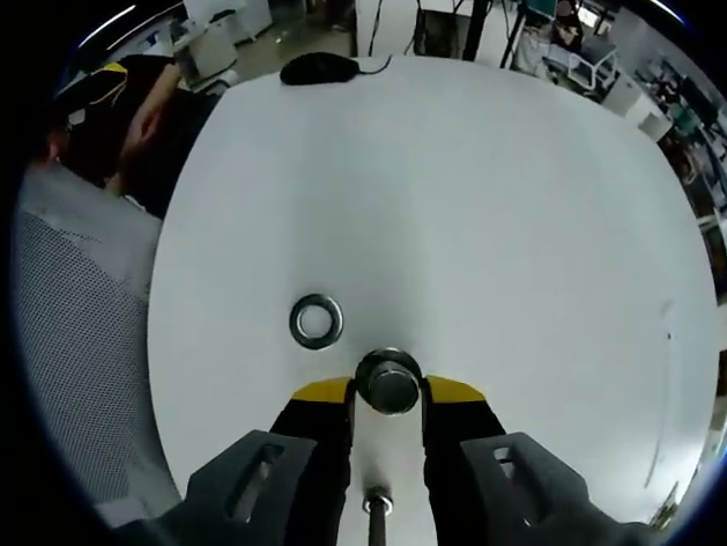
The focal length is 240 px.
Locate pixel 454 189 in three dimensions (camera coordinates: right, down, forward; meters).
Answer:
(0.074, -0.069, 0.181)

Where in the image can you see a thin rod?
(376, 511)

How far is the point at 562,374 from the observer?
12.9 cm

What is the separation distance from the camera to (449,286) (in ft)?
0.517

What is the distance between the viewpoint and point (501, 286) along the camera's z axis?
155 millimetres

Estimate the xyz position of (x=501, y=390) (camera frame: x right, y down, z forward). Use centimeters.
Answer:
(9.2, 8.0, 13.2)

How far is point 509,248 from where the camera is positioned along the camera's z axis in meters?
0.163

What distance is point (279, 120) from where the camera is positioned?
0.745ft

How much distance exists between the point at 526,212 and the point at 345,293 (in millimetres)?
166

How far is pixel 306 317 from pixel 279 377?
0.046 metres

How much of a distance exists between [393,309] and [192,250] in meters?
0.184

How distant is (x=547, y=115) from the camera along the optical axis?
8.65 inches

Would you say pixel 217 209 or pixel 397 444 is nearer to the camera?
pixel 397 444

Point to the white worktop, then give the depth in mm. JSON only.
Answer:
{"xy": [480, 204], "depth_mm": 176}

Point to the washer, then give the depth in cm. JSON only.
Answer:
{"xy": [316, 321], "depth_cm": 15.6}

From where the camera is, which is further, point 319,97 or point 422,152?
point 319,97

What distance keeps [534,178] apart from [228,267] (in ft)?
0.947

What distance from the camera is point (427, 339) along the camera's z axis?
14.8cm

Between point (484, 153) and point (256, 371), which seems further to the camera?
point (484, 153)

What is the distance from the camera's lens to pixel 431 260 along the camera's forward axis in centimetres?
16.4
